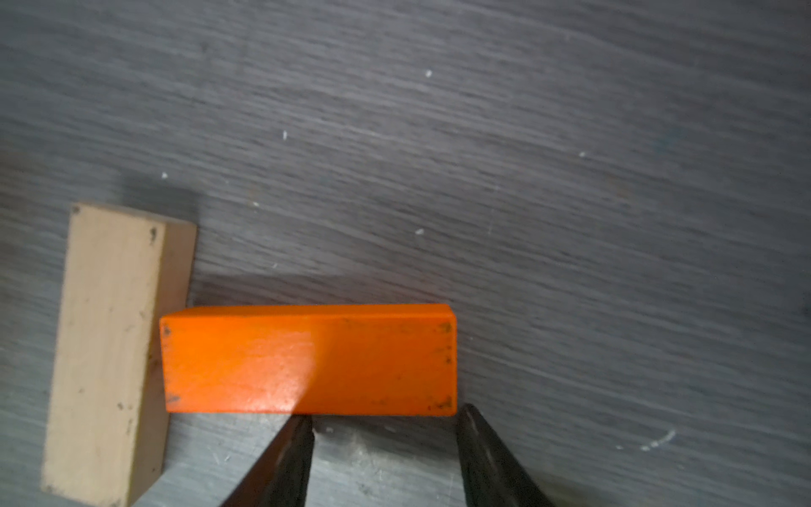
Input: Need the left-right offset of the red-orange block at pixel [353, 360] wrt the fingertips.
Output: 1.2 centimetres to the left to line up with the red-orange block at pixel [353, 360].
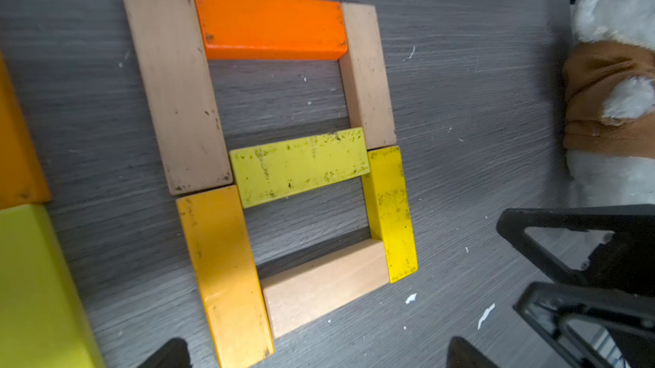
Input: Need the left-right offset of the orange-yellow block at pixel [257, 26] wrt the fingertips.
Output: 2.9 centimetres to the left to line up with the orange-yellow block at pixel [257, 26].
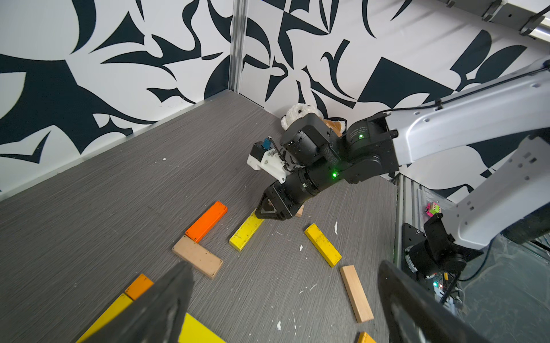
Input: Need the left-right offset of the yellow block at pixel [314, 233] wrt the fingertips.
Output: 7.9 centimetres to the right to line up with the yellow block at pixel [314, 233].
